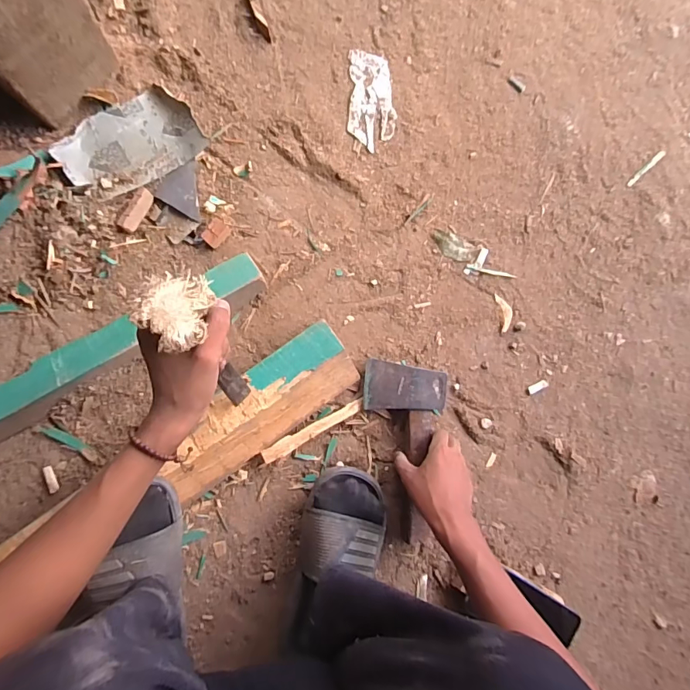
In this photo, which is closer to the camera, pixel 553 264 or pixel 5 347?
pixel 5 347

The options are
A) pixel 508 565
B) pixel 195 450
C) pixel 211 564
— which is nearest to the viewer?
pixel 195 450

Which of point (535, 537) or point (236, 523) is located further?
point (535, 537)

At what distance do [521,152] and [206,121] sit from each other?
442mm

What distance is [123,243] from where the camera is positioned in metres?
0.548

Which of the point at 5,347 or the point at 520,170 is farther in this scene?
the point at 520,170

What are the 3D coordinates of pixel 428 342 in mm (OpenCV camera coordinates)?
(118, -4, 632)

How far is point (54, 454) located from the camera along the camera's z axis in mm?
542

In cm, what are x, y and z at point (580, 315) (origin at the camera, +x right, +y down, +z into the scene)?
(35.7, -4.5, 67.3)

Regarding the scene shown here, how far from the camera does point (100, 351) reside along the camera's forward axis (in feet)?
1.747

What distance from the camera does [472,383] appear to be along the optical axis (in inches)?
25.47

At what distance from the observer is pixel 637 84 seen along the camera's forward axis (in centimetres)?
67.9

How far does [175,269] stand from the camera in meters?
0.572

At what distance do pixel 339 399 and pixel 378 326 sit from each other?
0.115 metres

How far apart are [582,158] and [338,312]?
0.437m

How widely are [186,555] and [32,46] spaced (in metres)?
0.581

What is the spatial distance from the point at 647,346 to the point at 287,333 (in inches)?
21.94

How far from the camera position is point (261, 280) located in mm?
567

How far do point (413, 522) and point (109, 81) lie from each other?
2.218ft

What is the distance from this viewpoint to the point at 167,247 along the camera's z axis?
1.867 ft

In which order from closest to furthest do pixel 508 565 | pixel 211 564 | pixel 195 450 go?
pixel 195 450, pixel 211 564, pixel 508 565

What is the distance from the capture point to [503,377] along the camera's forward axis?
65.4 cm

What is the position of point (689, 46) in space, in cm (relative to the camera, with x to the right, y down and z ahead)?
(53.6, -46.5, 69.1)
